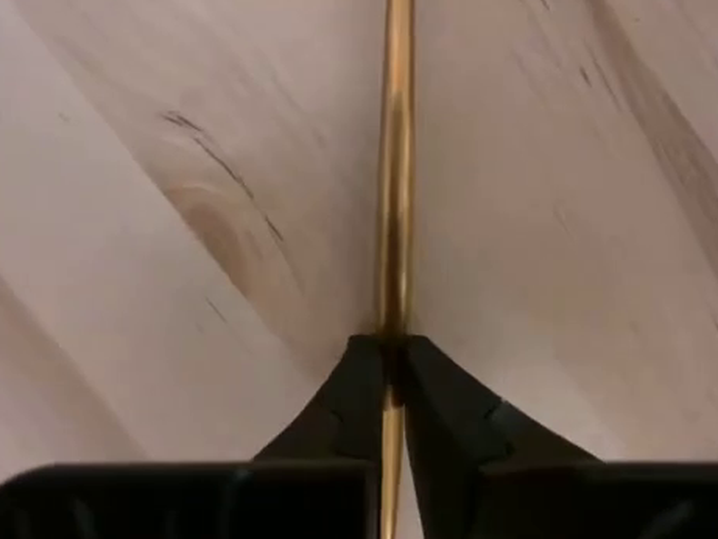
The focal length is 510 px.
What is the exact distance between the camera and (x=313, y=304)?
0.108 metres

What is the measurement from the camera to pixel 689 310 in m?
0.105

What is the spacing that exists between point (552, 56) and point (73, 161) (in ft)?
0.322

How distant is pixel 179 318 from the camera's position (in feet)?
0.358

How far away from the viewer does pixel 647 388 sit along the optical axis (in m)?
0.108

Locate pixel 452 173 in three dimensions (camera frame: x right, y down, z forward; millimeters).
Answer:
(19, -19, 101)

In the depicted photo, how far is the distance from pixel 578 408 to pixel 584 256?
0.110 ft

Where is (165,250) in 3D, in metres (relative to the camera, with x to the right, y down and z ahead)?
(-0.041, -0.004, 0.106)

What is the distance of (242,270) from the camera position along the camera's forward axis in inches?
4.21

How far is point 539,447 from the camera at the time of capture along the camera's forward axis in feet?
0.205

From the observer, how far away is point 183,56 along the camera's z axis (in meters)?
0.099

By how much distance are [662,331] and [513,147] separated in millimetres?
50

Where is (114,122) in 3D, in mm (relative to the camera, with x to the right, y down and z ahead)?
(-50, -30, 102)

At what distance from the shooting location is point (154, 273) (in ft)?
0.353

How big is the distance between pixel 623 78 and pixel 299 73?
0.205ft

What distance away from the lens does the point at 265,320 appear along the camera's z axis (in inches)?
4.28

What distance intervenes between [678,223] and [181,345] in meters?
0.107

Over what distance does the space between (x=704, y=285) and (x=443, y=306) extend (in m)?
0.053
